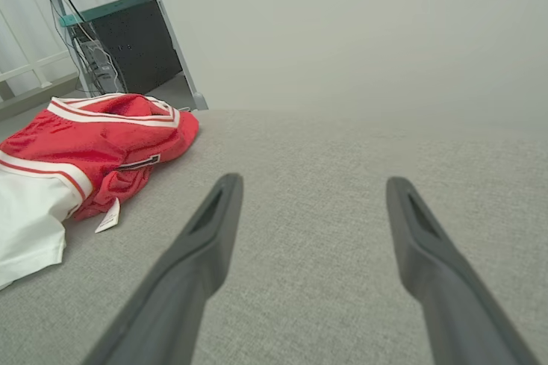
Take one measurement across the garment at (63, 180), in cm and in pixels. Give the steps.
Real span ≈ 11.2 cm
Edges: (19, 131), (93, 214)
Span in the image = √((93 − 19)² + (214 − 131)²) = 111 px
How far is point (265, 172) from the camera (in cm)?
36.0
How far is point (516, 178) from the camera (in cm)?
27.5
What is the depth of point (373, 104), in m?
0.763
